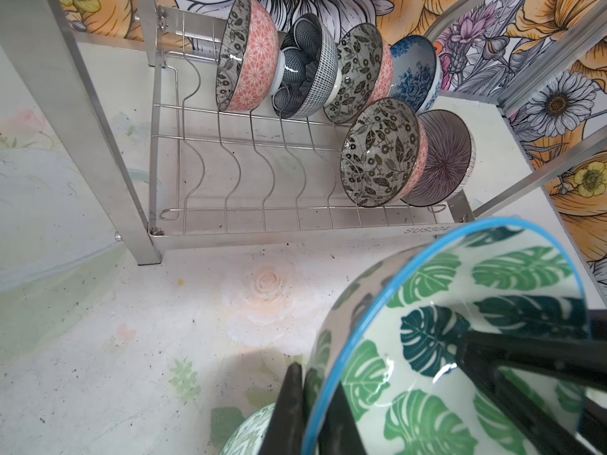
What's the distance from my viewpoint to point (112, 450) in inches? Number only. 8.8
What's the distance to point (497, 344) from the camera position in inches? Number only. 4.2
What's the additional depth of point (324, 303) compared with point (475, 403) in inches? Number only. 7.6
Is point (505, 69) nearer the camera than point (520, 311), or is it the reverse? point (520, 311)
